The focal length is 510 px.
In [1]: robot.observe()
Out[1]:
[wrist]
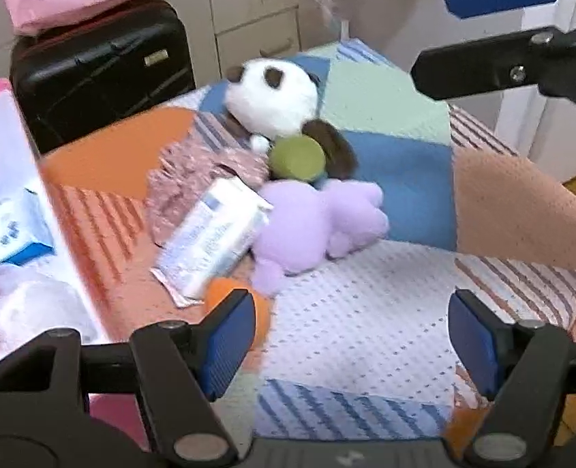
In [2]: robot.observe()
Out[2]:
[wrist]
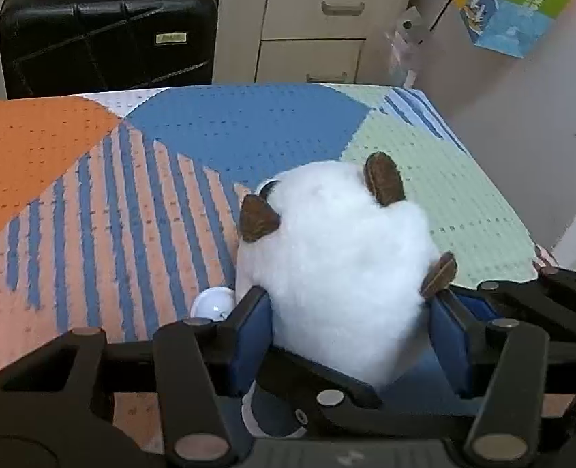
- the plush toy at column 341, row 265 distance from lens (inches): 5.9
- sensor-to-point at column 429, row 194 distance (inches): 11.1
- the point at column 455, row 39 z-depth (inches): 36.2
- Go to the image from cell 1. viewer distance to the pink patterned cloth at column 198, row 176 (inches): 14.4
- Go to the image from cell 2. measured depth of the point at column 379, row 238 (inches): 6.0
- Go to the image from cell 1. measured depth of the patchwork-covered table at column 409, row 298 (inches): 13.4
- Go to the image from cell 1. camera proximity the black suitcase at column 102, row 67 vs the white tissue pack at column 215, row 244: white tissue pack
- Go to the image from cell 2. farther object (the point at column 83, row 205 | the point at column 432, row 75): point at column 432, row 75
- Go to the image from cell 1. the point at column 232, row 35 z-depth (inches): 48.4
